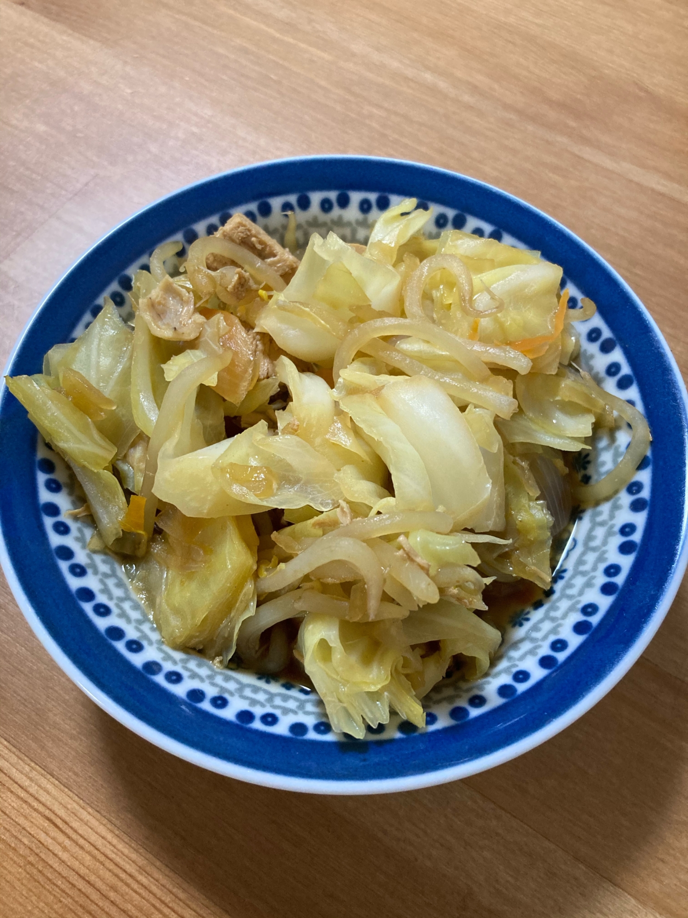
In the real world, how wide is the chicken piece at pixel <255, 246>?

18mm or so.

is the stir-fried cabbage at pixel <333, 450> thinner than 250mm across
(Y/N)

Y

Would you mind estimating how wide the shredded carrot at pixel <544, 339> is?

About 4mm across.

